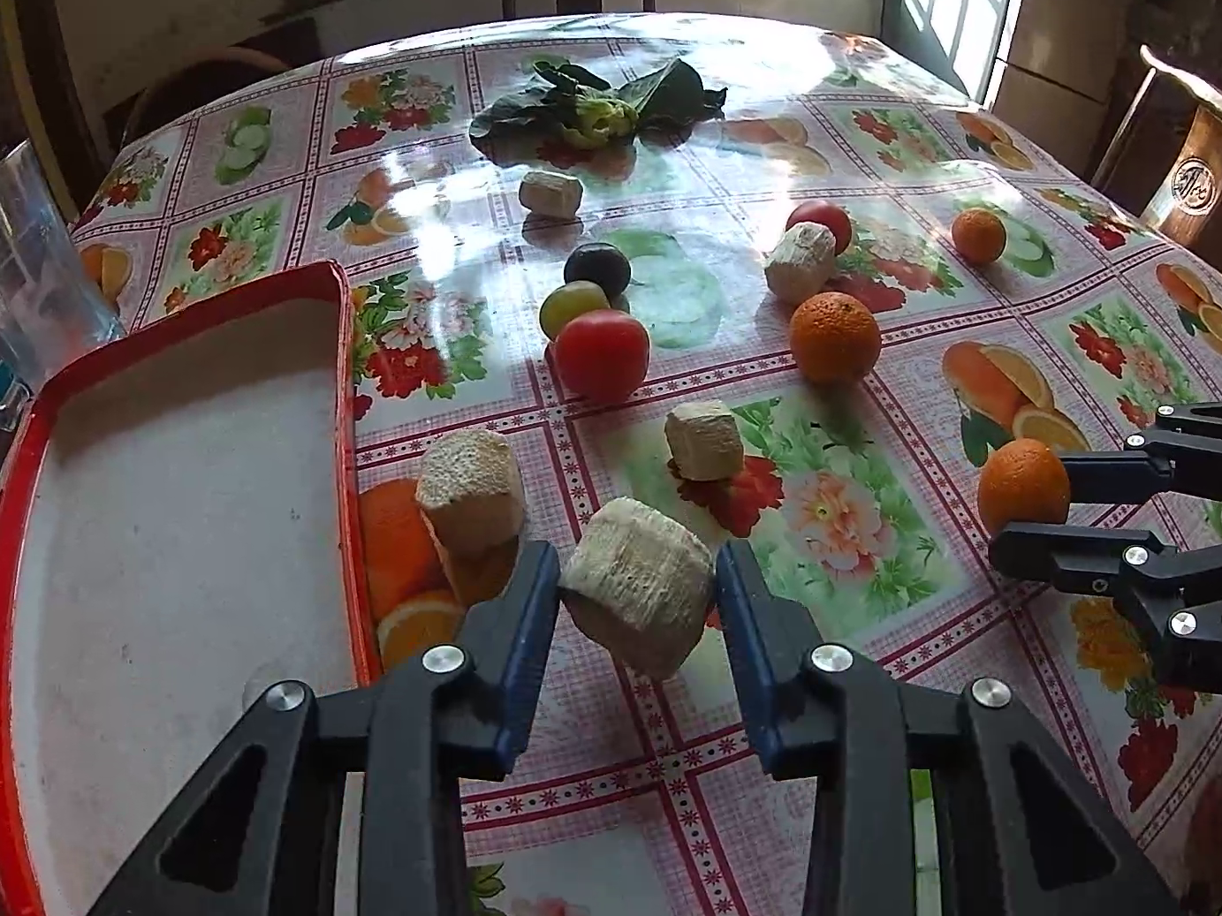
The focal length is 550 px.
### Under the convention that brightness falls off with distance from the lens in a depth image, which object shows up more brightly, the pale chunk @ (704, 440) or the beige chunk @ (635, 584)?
the beige chunk

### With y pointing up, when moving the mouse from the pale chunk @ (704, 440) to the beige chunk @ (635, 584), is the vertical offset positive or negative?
negative

